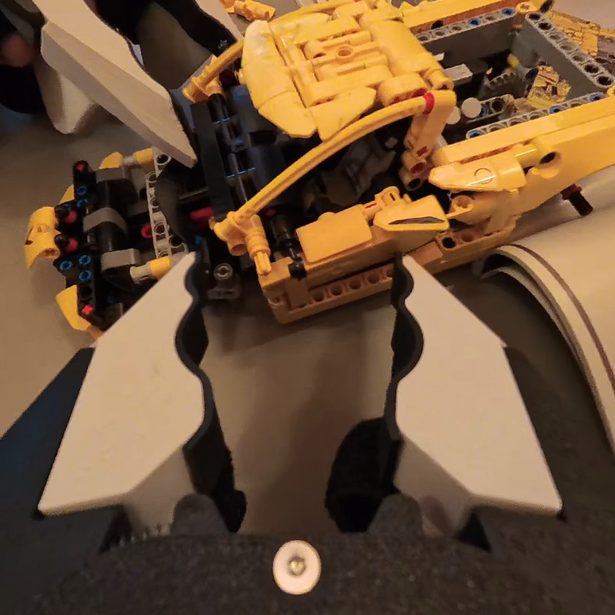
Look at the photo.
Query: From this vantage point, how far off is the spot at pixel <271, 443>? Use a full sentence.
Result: Judging by eye, the spot at pixel <271, 443> is 0.159 m from the camera.
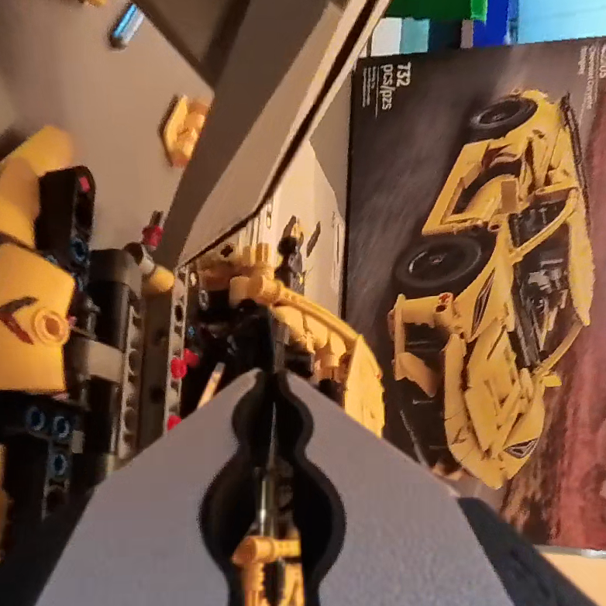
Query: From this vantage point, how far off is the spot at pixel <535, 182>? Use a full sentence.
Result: Judging by eye, the spot at pixel <535, 182> is 0.514 m from the camera.
